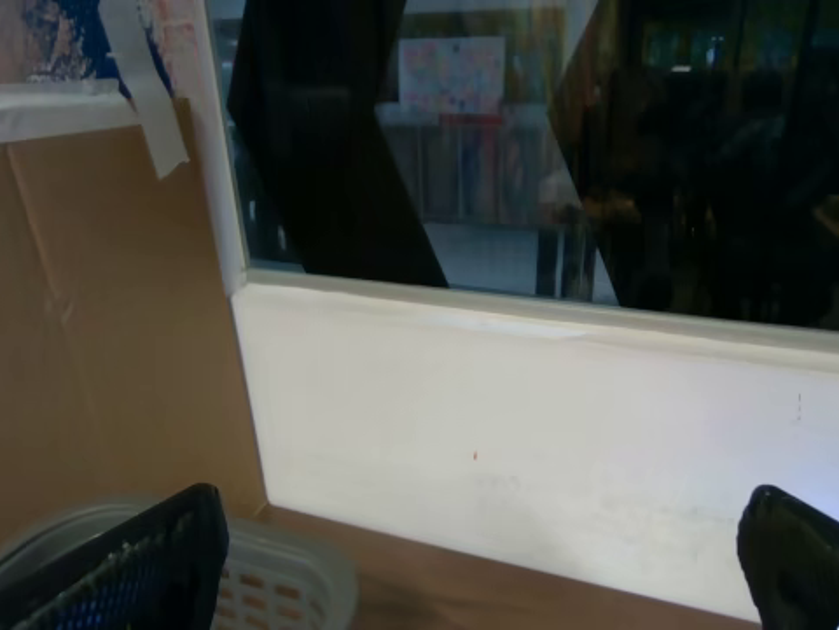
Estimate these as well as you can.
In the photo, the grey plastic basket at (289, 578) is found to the left of the gripper.
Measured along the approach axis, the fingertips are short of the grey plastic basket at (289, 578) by 0.245 m.
